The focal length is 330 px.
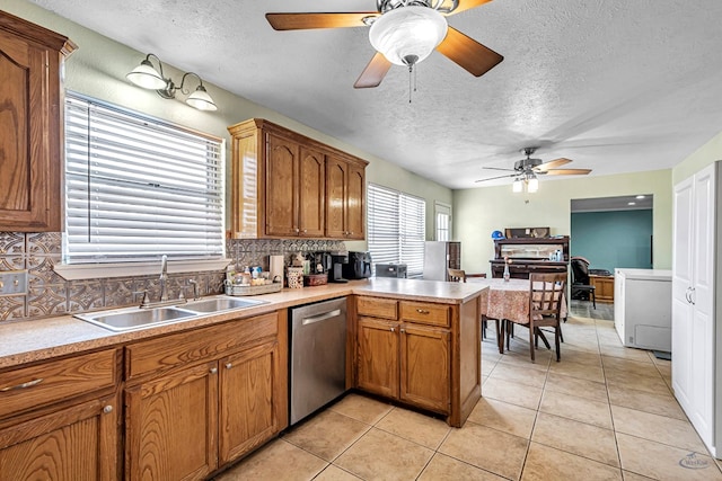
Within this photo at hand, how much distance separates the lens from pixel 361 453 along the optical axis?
209 cm

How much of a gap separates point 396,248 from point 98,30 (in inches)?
163

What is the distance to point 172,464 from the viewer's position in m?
1.63

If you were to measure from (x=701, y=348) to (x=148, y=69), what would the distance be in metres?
3.96

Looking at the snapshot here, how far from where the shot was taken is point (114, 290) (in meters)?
2.03

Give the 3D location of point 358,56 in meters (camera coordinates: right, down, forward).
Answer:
(-0.02, -1.23, 2.23)

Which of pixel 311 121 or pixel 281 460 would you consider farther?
pixel 311 121

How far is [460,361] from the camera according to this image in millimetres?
2373

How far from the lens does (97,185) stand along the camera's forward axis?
6.59 feet

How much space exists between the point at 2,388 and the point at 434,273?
16.6 ft

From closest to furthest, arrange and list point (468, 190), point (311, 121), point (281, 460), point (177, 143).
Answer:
point (281, 460) → point (177, 143) → point (311, 121) → point (468, 190)

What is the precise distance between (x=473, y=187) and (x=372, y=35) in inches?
243

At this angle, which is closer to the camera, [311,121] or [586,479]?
[586,479]

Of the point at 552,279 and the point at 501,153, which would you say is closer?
the point at 552,279

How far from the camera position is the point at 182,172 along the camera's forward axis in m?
2.43

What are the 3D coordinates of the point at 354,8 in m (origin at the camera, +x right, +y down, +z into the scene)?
(-0.03, -1.24, 1.77)

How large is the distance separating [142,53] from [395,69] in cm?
171

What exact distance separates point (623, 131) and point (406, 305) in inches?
125

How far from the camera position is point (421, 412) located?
2.56m

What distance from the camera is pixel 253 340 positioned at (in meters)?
2.03

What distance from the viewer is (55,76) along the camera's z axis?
5.07 feet

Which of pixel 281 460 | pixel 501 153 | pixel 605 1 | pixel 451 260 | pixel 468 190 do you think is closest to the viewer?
pixel 605 1

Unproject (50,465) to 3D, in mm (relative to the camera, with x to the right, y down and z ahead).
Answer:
(-1183, 859, 1264)
